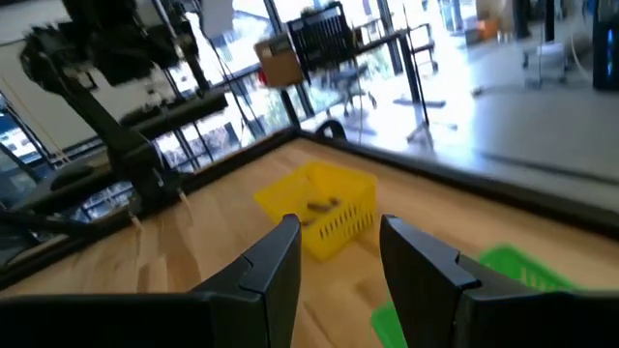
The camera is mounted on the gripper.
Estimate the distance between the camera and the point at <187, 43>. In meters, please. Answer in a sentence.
From the viewpoint of this photo, the point at <187, 43> is 0.46 m away.
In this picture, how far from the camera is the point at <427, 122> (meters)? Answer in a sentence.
The range from the camera to the point at <427, 122> is 2.83 m.
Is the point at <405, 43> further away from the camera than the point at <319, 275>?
Yes.
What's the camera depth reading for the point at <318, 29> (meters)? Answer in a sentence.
From the lens, the point at <318, 29> is about 2.32 m away.
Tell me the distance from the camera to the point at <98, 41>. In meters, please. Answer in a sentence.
The camera is separated from the point at <98, 41> by 0.38 m.
